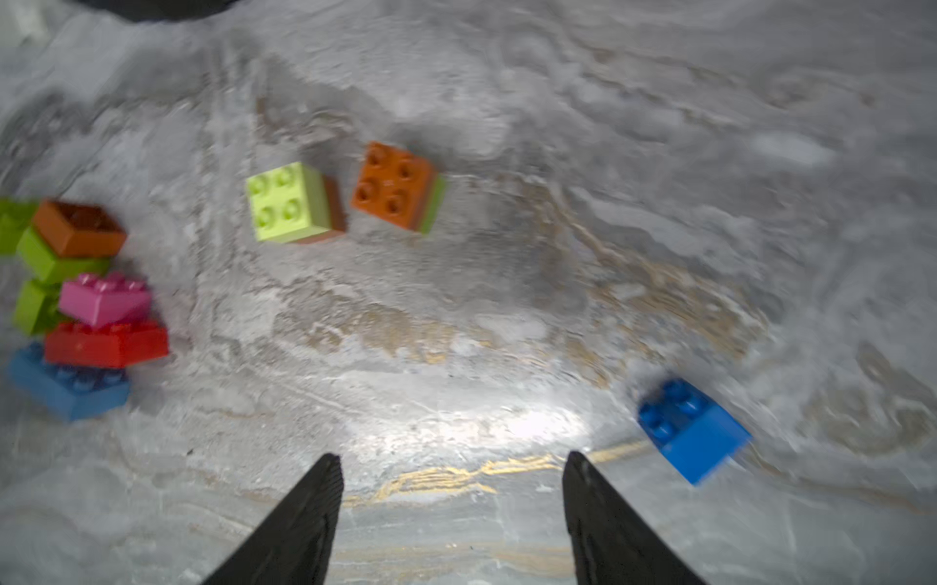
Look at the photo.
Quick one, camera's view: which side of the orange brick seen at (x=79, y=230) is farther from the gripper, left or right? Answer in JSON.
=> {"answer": "left"}
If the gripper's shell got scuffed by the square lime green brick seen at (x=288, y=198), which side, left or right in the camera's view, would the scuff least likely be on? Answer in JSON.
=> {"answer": "right"}
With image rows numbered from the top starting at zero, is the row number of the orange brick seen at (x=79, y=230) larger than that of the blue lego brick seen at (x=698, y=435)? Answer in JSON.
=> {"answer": "no"}
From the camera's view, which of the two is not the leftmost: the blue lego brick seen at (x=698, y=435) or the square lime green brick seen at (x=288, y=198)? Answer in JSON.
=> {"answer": "the blue lego brick"}
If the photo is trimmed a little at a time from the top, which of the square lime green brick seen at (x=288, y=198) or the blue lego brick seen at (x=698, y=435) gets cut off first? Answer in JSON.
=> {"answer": "the square lime green brick"}
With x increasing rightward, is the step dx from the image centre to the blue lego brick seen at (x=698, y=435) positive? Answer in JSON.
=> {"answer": "yes"}
